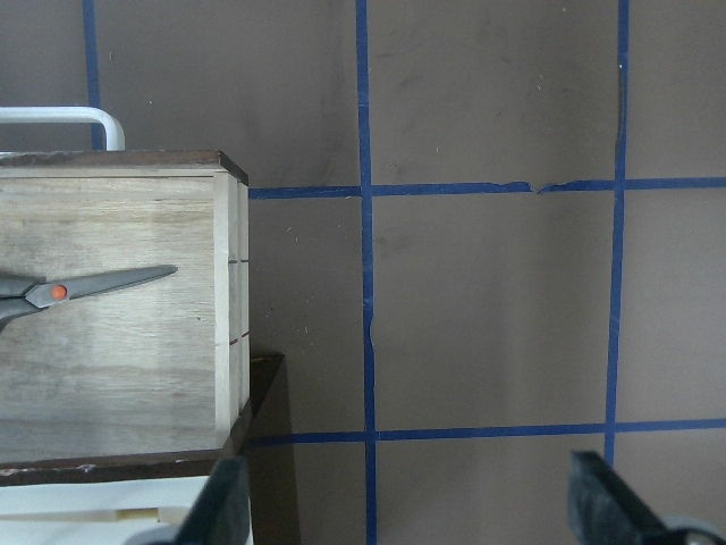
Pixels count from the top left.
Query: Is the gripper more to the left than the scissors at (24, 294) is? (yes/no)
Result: No.
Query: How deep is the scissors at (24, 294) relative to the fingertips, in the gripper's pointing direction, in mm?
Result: In the gripper's forward direction, the gap from the tips to the scissors at (24, 294) measures 211 mm.
